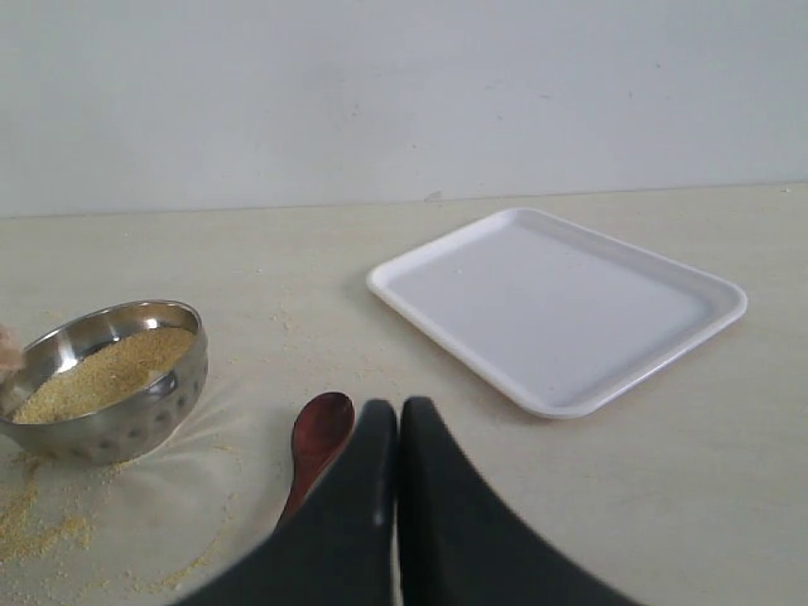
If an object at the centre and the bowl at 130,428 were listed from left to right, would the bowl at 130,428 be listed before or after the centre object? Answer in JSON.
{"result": "before"}
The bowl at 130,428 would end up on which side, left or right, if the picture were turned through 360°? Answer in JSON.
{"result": "left"}
